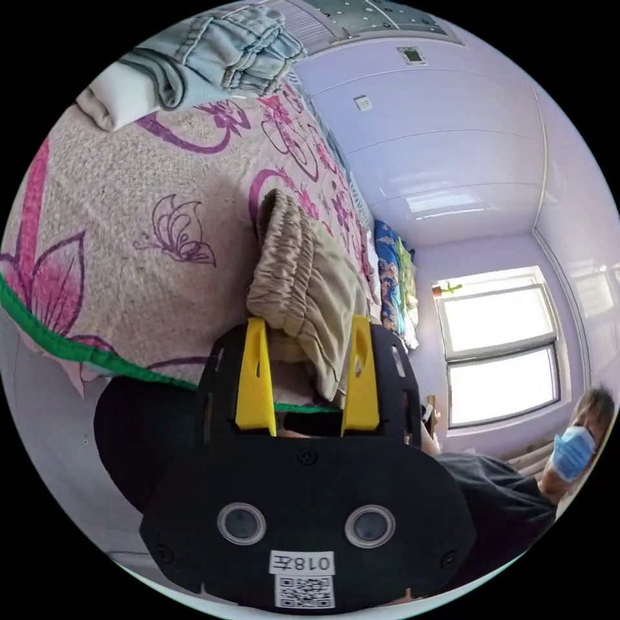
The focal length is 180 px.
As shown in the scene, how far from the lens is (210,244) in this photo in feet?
0.447

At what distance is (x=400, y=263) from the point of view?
145.1 centimetres

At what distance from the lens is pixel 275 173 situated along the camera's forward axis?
0.247 meters

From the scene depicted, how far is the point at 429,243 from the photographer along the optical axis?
1.858 meters

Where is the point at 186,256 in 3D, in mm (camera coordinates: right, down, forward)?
(-97, -46, 116)

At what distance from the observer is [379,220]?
5.537ft

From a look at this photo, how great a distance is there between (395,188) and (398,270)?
79.4 cm

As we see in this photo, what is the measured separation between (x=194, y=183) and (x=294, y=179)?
269 millimetres

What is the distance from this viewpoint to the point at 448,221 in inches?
59.33

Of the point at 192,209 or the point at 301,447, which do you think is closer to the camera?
the point at 301,447

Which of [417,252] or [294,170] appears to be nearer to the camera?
[294,170]

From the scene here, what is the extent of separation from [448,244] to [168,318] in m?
2.591

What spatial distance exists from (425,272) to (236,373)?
2.267m

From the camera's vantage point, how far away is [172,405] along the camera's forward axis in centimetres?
11.2

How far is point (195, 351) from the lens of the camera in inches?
5.07

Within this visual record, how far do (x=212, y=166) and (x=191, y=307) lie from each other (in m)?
0.144

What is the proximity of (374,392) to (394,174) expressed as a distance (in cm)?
184.2

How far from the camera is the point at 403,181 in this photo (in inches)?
48.94

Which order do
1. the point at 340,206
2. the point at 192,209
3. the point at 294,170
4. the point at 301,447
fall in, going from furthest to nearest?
the point at 340,206 → the point at 294,170 → the point at 192,209 → the point at 301,447

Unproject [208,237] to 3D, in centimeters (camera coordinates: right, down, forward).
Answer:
(-9.0, -6.7, 13.4)

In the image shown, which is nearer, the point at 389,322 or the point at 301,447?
the point at 301,447

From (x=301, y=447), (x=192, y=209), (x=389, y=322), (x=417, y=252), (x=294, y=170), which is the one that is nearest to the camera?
(x=301, y=447)

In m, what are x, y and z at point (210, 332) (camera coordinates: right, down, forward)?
(-0.086, 0.014, 0.139)
